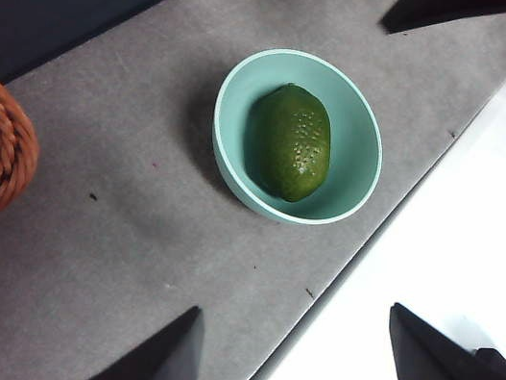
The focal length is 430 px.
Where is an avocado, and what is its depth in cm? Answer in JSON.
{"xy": [289, 140], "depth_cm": 28.4}
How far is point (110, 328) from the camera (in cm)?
25.8
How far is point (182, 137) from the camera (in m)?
0.31
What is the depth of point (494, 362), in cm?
36.7
